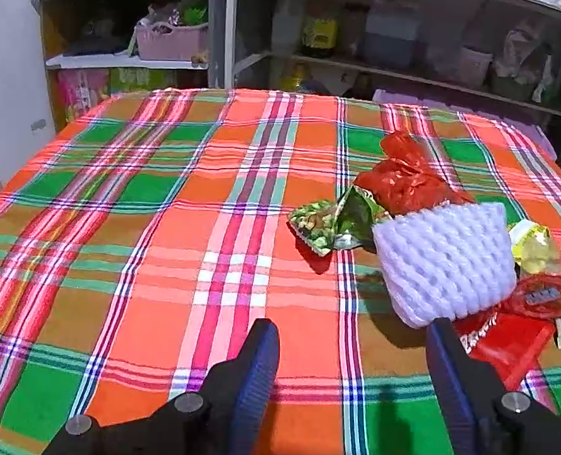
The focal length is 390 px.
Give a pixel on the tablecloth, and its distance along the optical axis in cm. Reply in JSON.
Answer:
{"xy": [108, 228], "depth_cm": 26.8}

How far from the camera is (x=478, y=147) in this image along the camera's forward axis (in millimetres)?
385

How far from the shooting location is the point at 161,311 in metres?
0.21

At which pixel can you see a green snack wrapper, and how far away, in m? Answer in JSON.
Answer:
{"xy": [338, 222], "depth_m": 0.224}

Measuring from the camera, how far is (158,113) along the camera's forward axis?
0.44 m

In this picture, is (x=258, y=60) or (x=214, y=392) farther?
(x=258, y=60)

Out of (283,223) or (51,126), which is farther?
(51,126)

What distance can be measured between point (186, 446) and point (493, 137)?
1.524 ft

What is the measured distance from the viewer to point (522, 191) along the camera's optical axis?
324 millimetres

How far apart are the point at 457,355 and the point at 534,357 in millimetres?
139

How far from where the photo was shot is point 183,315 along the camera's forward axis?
209 mm

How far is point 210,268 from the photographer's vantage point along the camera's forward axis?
0.24 meters

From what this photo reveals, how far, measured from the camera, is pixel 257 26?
1073 mm

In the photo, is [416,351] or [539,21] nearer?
[416,351]

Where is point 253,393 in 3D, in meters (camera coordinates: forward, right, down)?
(0.092, -0.008, 0.042)

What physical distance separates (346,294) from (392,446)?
9.5cm

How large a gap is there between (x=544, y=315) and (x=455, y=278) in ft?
0.31

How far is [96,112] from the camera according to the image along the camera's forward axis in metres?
0.44

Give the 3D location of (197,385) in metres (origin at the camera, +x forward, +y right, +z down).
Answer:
(0.175, -0.043, 0.075)
